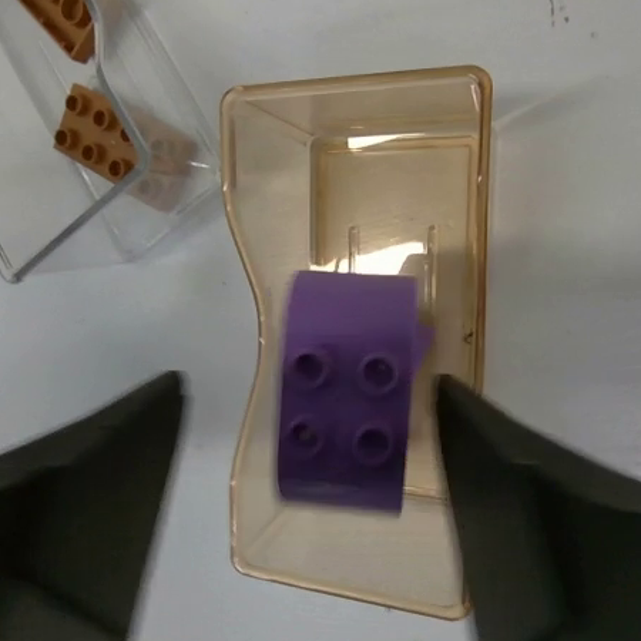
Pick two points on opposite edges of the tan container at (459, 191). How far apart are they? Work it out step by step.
Physical span ≈ 15.9 cm
Edge pixels: (341, 595), (356, 76)
Apparent span = √((356 − 341)² + (595 − 76)²) = 519 px
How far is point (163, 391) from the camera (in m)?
0.134
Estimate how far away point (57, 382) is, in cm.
29.1
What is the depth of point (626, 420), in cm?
20.3
